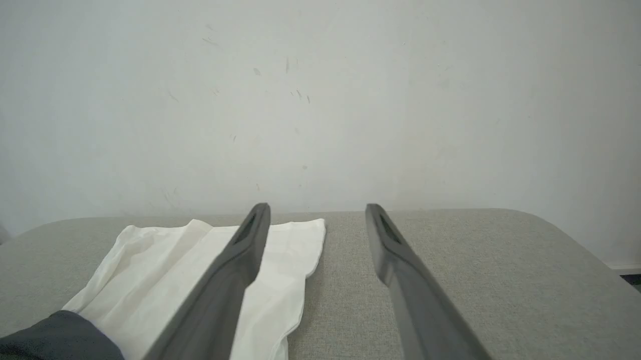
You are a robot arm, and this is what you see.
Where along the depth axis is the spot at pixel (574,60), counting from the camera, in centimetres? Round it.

41 centimetres

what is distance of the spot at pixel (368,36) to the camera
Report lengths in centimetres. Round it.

44 centimetres

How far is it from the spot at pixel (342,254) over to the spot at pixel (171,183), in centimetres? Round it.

52 centimetres

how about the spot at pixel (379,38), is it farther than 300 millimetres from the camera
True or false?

true

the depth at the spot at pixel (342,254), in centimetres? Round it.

34 centimetres

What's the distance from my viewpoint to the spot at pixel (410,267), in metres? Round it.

0.07 metres

